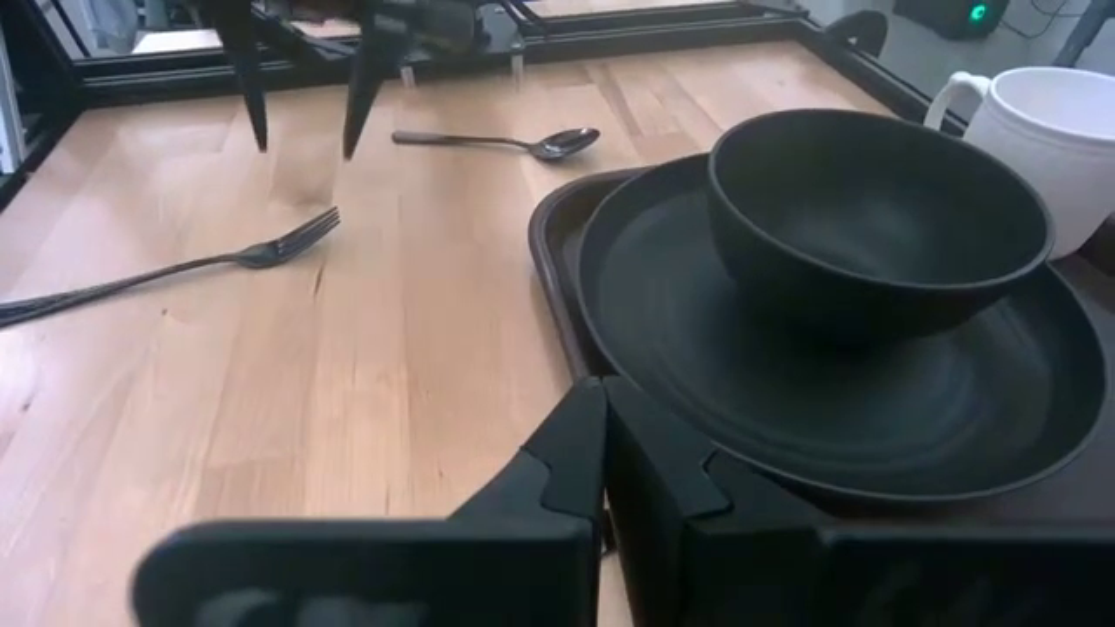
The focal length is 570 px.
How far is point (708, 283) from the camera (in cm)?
32.1
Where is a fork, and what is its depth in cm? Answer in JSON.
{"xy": [265, 255], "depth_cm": 35.5}
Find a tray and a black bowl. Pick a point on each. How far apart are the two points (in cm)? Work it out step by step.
Tray: pixel (1070, 497), depth ≈ 23.8 cm
Black bowl: pixel (880, 227), depth ≈ 31.0 cm
Offset in the image plane ≈ 13.2 cm
Depth offset = 31.0 − 23.8 = 7.2 cm
Total distance = √(offset in the image plane² + depth offset²) = √(13.2² + 7.2²) = 15.0 cm
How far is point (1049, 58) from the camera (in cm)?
256.2
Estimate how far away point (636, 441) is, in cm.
7.9
